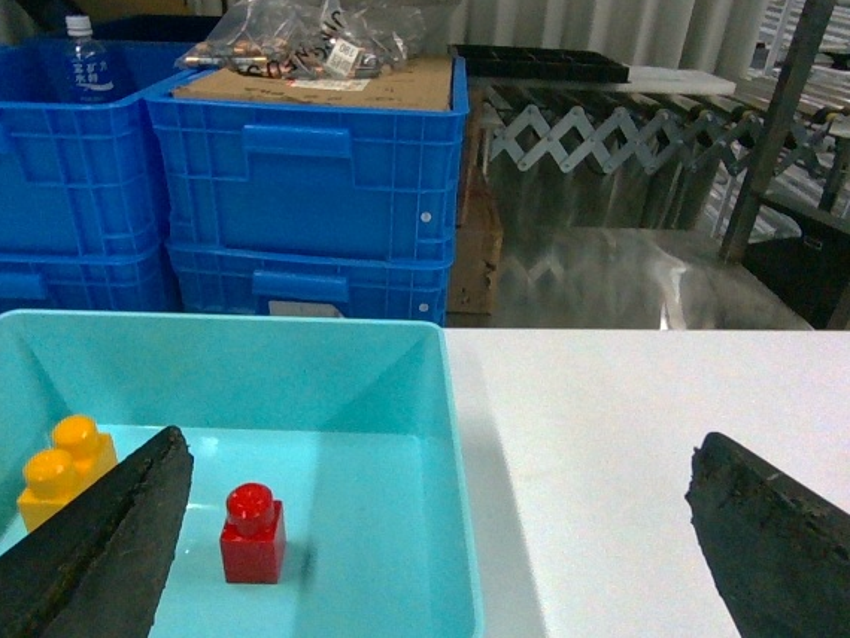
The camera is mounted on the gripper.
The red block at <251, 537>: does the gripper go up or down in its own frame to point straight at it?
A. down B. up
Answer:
A
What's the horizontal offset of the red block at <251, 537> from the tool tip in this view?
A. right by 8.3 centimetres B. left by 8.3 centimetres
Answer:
B
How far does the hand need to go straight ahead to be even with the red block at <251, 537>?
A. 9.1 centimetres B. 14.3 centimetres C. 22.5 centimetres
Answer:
B
